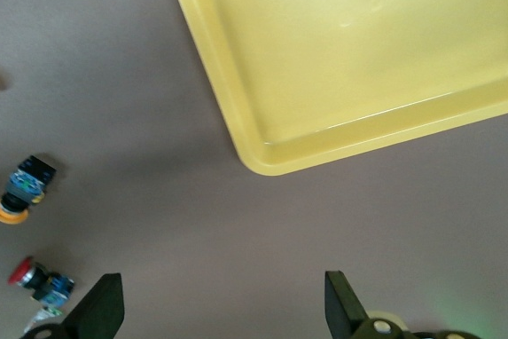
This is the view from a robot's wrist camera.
Input: Is the gripper going to be short of the yellow tray located at (342, 47) even after moving 40 cm in the direction it points? Answer yes or no.
Output: No.
Input: left/right distance from the fingertips to the yellow tray located at (342, 47)
Report lengths in cm.
Output: right: 10.6
Input: Up or down in the image to point at the yellow tray located at (342, 47)?
Output: up
